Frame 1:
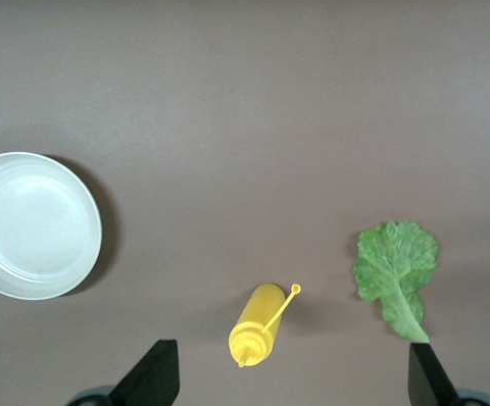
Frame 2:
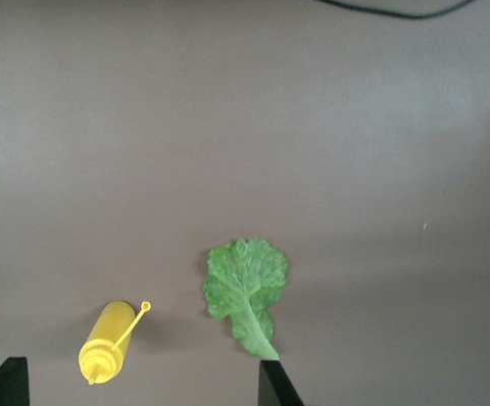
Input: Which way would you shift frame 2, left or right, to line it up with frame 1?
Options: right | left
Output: right
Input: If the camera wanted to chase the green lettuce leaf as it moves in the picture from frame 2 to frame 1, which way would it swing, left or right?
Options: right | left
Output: right
